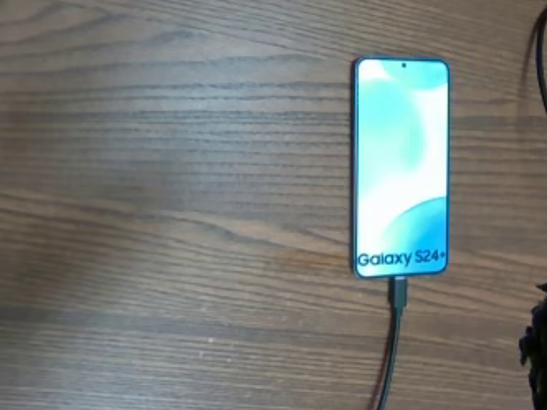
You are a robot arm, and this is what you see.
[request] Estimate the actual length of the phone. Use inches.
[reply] About 6.2 inches.
